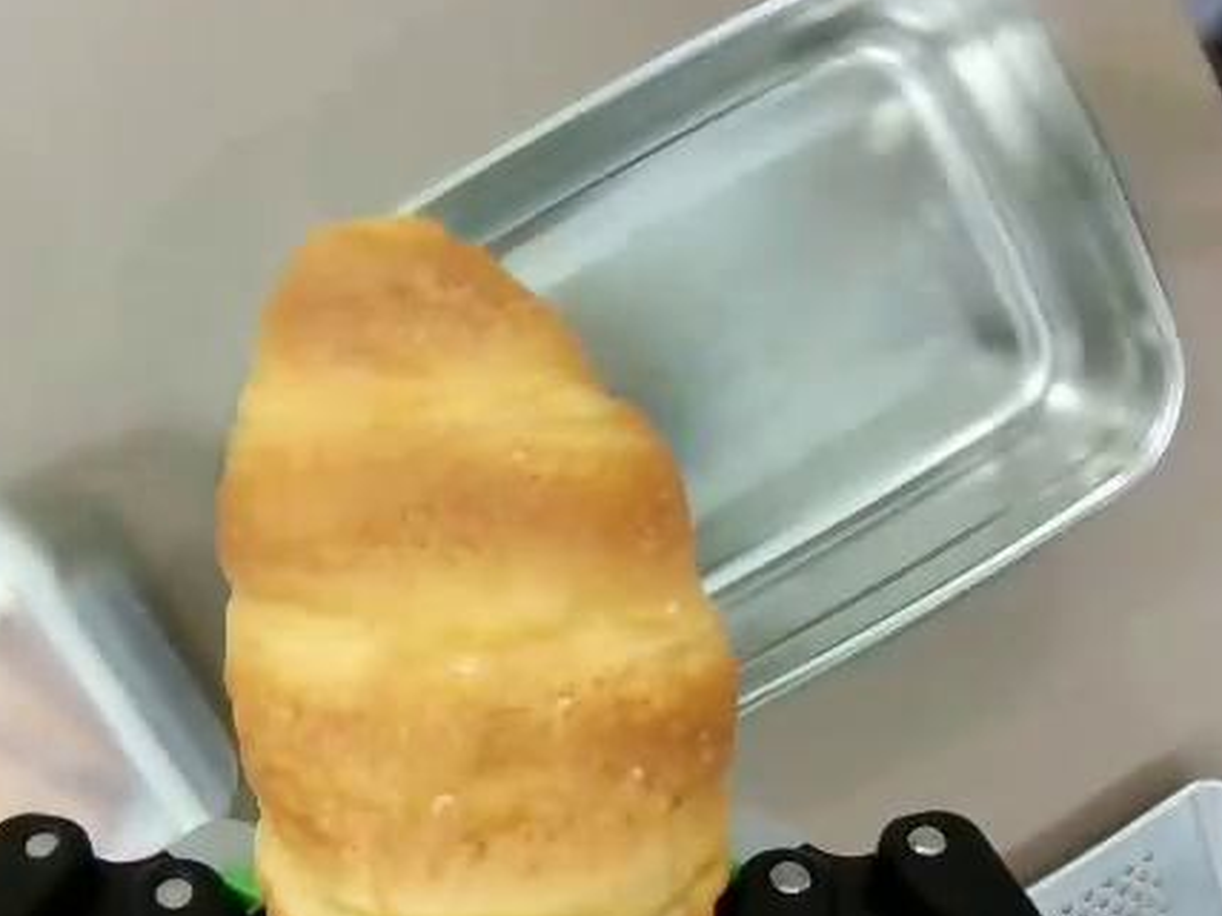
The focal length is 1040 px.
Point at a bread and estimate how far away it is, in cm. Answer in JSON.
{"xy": [479, 659], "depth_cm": 8.5}
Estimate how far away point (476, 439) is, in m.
0.091
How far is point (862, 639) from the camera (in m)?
0.209
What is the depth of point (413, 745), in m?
0.083
